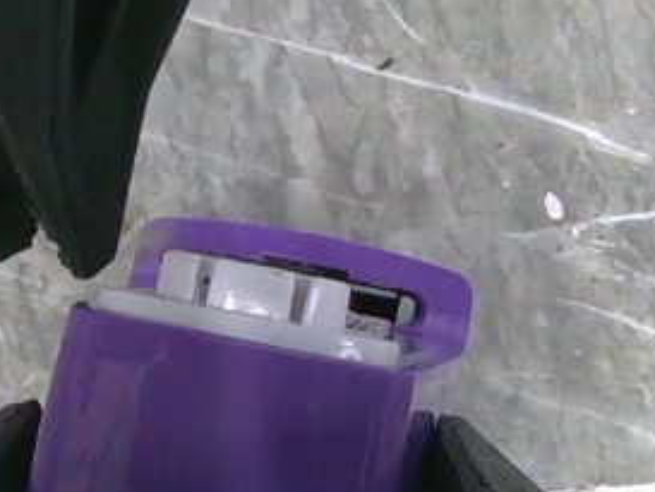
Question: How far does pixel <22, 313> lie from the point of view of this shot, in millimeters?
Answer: Roughly 305 mm from the viewpoint.

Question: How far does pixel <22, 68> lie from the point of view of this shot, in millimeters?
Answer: Roughly 115 mm from the viewpoint.

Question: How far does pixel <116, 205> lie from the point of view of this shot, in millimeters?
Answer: Roughly 148 mm from the viewpoint.

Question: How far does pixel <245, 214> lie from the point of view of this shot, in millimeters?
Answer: Roughly 312 mm from the viewpoint.

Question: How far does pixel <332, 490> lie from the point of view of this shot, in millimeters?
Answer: Roughly 104 mm from the viewpoint.

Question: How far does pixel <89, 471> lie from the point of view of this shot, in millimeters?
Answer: Roughly 104 mm from the viewpoint.

